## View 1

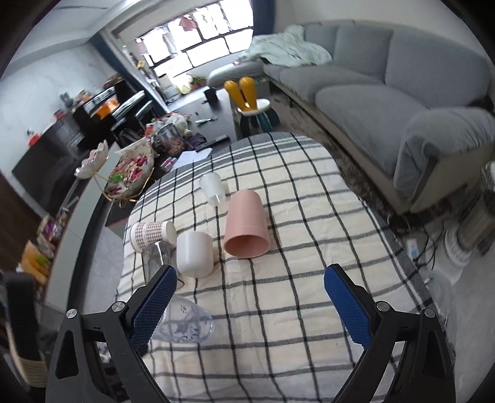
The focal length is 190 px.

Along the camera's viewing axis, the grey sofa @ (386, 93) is 71 centimetres out.
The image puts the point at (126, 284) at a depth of 37 centimetres.
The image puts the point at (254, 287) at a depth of 29 centimetres.
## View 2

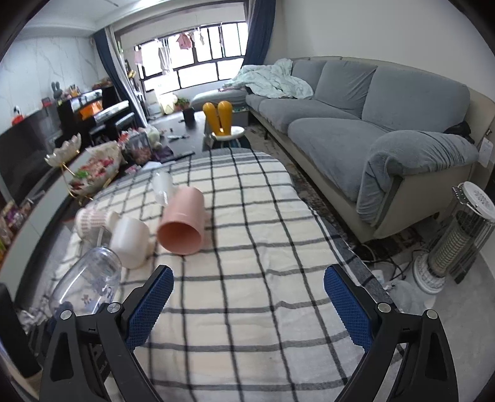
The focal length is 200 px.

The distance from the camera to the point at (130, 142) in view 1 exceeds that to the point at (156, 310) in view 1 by 190 centimetres.
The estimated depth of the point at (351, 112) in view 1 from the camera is 67 centimetres.
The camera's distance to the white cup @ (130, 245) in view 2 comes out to 26 centimetres.
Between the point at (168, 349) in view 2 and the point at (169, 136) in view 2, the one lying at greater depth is the point at (169, 136) in view 2.
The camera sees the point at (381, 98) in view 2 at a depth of 92 centimetres.
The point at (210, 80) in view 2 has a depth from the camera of 404 centimetres.
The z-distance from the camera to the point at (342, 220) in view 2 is 95 centimetres.
